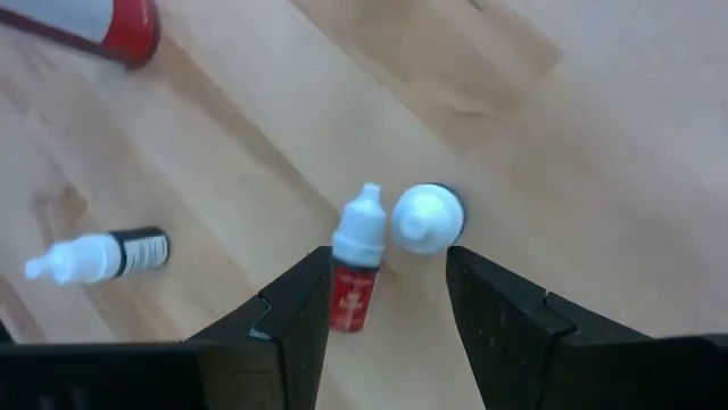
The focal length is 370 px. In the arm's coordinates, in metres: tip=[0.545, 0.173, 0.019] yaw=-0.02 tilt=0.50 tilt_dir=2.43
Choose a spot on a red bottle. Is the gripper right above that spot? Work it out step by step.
Red bottle: pixel (355, 279)
Where the gripper would land: (415, 255)
Gap right in the image ≈ -0.015 m
Gap up in the image ≈ -0.006 m
Image right, in the arm's axes = (cos(yaw), sin(yaw)) = (cos(-0.02), sin(-0.02)) = (1.000, -0.020)
Image up, in the arm's axes = (-sin(yaw), cos(yaw)) = (0.020, 1.000)
Move = gap right · image right + gap up · image up = -0.015 · (1.000, -0.020) + (-0.006) · (0.020, 1.000) = (-0.015, -0.006) m
New position = tip + move = (0.545, 0.173) + (-0.015, -0.006) = (0.530, 0.167) m
Distance to move = √((-0.015)² + (-0.006)²) = 0.016 m
Lined up (within 0.02 m)? 0.016 < 0.02, so yes
